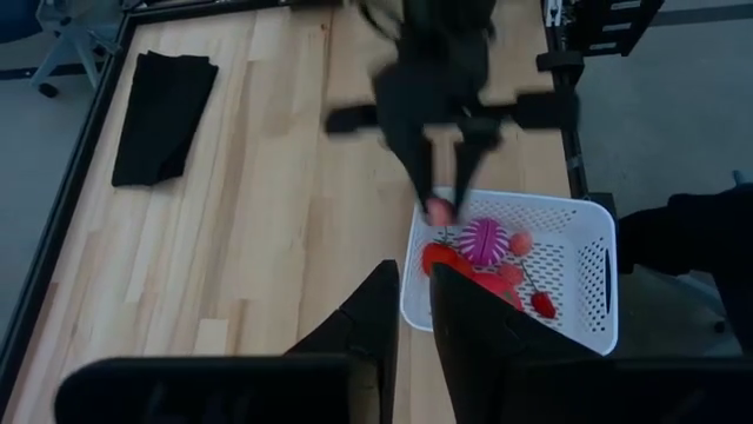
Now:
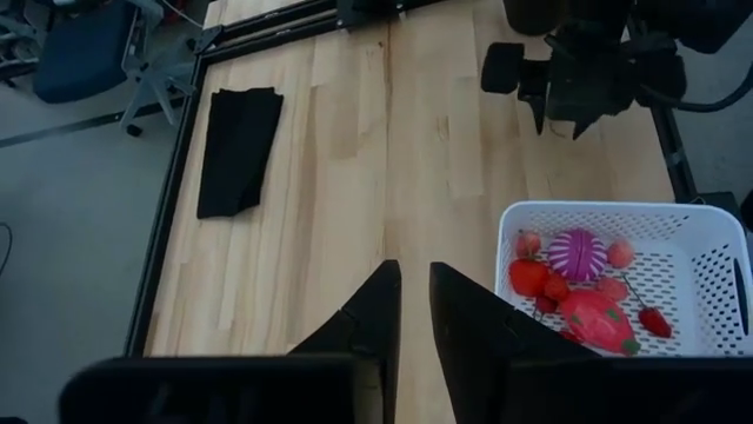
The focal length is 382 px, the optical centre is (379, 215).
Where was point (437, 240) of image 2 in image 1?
[358, 221]
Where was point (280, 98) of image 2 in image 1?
[214, 69]
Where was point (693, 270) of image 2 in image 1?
[578, 260]
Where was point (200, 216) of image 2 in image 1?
[115, 183]
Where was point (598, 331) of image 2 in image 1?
hidden
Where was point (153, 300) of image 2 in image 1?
[52, 270]
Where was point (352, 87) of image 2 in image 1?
[289, 66]
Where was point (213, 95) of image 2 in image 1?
[140, 57]
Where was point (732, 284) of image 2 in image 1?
[602, 271]
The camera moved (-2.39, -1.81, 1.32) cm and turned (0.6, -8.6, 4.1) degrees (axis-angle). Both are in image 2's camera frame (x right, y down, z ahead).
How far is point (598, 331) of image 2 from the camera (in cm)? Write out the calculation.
Match in image 1: hidden, so can't triangulate
Estimated depth ~ 35.7 cm
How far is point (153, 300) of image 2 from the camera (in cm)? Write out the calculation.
Match in image 1: (52, 270)
Lens distortion: small
Without the rotation = (52, 270) rotated by (-0.6, 8.6, -4.1) degrees = (144, 287)
Shift in y = 287 - 300 = -13 px
Pixels from centre = 287 - 215 = 72 px
Depth = (focal length * move down - pixels from centre * move ahead) / shift = (382 * (-1.81) - 72 * 1.32) / (-13) = (-691.42 - 95.04) / (-13) = -786.46 / (-13) = 60.5 cm
